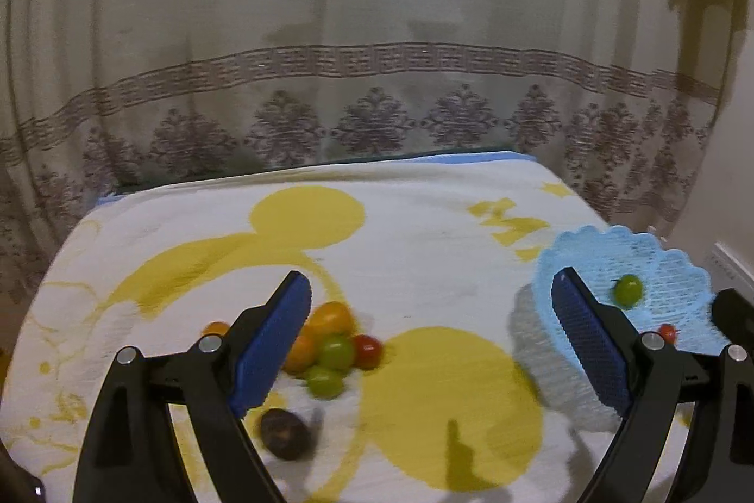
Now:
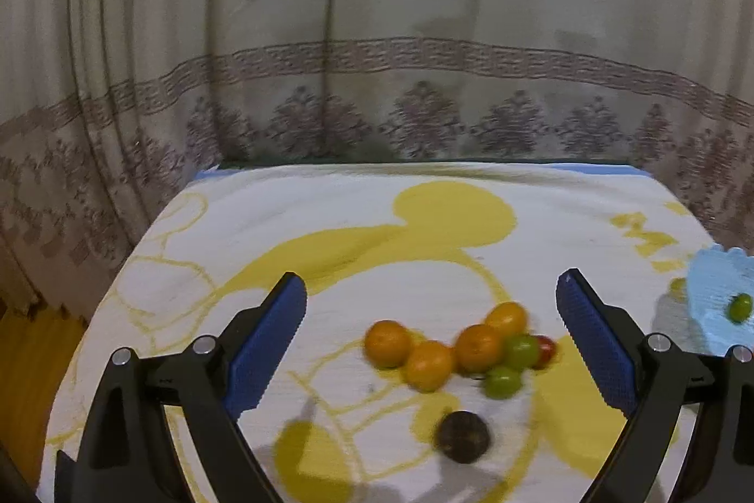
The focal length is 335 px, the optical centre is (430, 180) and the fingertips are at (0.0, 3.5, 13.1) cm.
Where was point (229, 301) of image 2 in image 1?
[110, 313]
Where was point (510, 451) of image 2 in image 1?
[336, 452]
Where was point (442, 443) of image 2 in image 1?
[264, 440]
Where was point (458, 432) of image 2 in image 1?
[272, 428]
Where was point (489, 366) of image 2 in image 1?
[306, 366]
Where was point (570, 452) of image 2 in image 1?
[400, 456]
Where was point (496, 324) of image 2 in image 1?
[317, 324]
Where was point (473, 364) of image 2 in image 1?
[289, 363]
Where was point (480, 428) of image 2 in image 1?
[296, 426]
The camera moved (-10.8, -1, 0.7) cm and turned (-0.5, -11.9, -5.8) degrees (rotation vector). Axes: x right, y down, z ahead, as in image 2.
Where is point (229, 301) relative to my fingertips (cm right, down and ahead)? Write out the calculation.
Match in image 1: (110, 313)
Lens distortion: too large to triangulate
Estimated depth ≈ 26.3 cm
Right of the camera ≈ -19.3 cm
Down from the camera ≈ 11.6 cm
Offset = (right, down, depth) - fingertips = (-19.3, 11.6, 26.3) - (0.0, 3.5, 13.1) = (-19.3, 8.1, 13.2) cm
Between the fingers? no
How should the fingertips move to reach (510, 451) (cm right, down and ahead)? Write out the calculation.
Match in image 1: (336, 452)
Lens distortion: too large to triangulate
Estimated depth ≈ 18.0 cm
Right of the camera ≈ 5.9 cm
Down from the camera ≈ 19.8 cm
Offset = (right, down, depth) - fingertips = (5.9, 19.8, 18.0) - (0.0, 3.5, 13.1) = (5.9, 16.3, 4.9) cm
Between the fingers? no
